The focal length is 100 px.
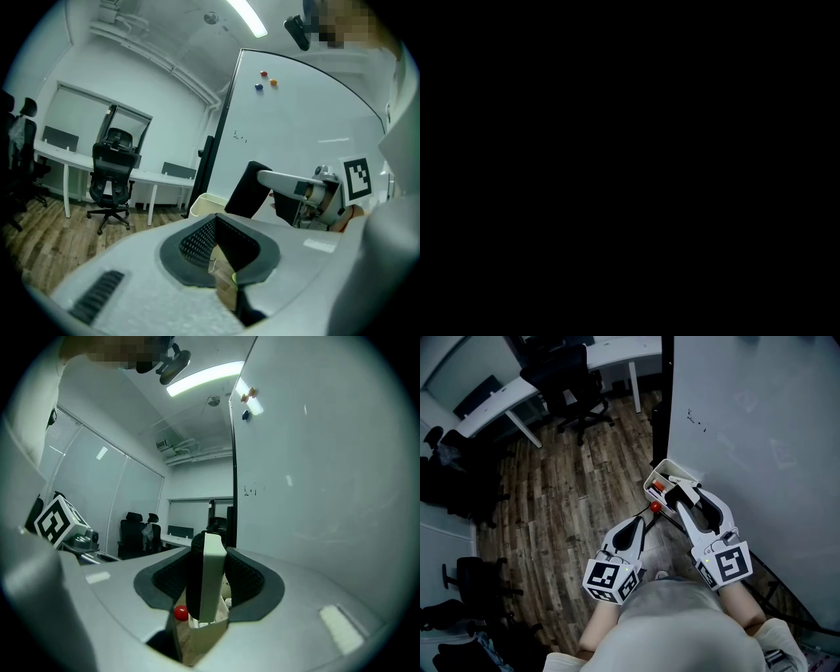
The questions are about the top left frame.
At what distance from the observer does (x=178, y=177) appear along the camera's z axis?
2126 mm

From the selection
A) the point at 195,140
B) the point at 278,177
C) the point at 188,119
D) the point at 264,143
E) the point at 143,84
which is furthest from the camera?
the point at 195,140

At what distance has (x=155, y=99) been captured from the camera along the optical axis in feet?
5.30

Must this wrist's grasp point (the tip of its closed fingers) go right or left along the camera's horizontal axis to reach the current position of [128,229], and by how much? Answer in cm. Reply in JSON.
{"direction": "left", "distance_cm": 114.8}

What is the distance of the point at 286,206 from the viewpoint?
15.1 cm

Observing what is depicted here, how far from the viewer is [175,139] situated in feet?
6.83

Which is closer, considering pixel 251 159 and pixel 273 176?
pixel 273 176

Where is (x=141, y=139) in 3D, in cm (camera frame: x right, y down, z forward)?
(-137.5, -55.2, 169.1)

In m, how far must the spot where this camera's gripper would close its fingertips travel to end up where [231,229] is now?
0.03

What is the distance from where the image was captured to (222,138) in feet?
0.96

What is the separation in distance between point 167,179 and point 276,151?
161.2cm

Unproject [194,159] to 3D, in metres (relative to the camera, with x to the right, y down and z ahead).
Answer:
(-0.430, -0.173, 2.463)

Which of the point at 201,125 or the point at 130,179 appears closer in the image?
the point at 130,179

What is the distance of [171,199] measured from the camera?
216.1cm

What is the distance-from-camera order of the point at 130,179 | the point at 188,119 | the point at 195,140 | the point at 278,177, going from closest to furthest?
the point at 278,177 < the point at 130,179 < the point at 188,119 < the point at 195,140

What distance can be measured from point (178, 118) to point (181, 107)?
0.893ft

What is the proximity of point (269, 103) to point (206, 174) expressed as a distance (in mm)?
315

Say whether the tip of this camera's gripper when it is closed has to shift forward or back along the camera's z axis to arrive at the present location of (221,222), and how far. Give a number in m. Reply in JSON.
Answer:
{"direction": "back", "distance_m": 0.018}

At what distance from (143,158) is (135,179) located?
75.8 centimetres

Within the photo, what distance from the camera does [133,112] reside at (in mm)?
1485

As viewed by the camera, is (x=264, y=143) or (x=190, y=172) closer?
(x=264, y=143)

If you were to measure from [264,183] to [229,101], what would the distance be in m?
0.30

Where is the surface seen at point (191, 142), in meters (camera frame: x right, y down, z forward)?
(-0.487, -0.592, 2.386)

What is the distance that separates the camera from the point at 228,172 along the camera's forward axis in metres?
0.28

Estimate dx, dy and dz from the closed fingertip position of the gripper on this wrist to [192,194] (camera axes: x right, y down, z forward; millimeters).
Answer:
(-64, 29, 174)

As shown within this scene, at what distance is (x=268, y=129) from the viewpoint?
264mm

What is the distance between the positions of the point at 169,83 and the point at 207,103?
113.8 centimetres
